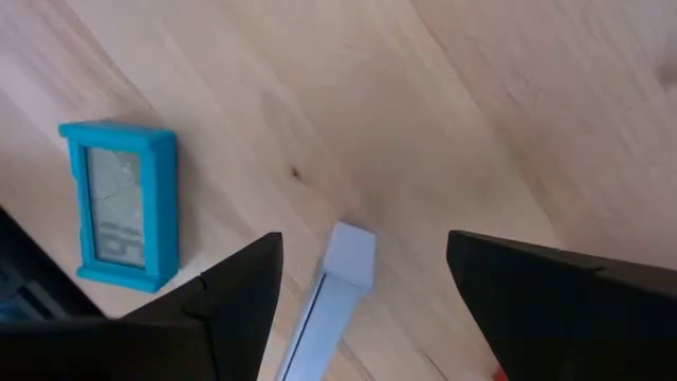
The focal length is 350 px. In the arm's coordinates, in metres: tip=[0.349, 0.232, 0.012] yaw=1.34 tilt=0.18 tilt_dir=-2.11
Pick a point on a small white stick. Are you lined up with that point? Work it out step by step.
Small white stick: pixel (341, 285)
Where the gripper would land: (370, 244)
Offset right in the image ≈ -0.007 m
Offset up in the image ≈ -0.007 m
Image right, in the arm's axes = (cos(yaw), sin(yaw)) = (cos(1.34), sin(1.34)) = (0.229, 0.973)
Image up, in the arm's axes = (-sin(yaw), cos(yaw)) = (-0.973, 0.229)
Move = offset right · image right + offset up · image up = -0.007 · (0.229, 0.973) + (-0.007) · (-0.973, 0.229) = (0.005, -0.008) m
New position = tip + move = (0.349, 0.232) + (0.005, -0.008) = (0.354, 0.224) m
Distance to move = √(0.005² + (-0.008)²) = 0.009 m
Lined up (within 0.02 m)? 0.009 < 0.02, so yes
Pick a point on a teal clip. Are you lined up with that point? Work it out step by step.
Teal clip: pixel (117, 201)
Where the gripper would land: (370, 244)
Offset right in the image ≈ -0.095 m
Offset up in the image ≈ 0.007 m
Image right, in the arm's axes = (cos(yaw), sin(yaw)) = (cos(1.34), sin(1.34)) = (0.229, 0.973)
Image up, in the arm's axes = (-sin(yaw), cos(yaw)) = (-0.973, 0.229)
Move = offset right · image right + offset up · image up = -0.095 · (0.229, 0.973) + 0.007 · (-0.973, 0.229) = (-0.029, -0.091) m
New position = tip + move = (0.349, 0.232) + (-0.029, -0.091) = (0.320, 0.141) m
Distance to move = √((-0.029)² + (-0.091)²) = 0.096 m
Lined up (within 0.02 m)? 0.096 ≥ 0.02, so no
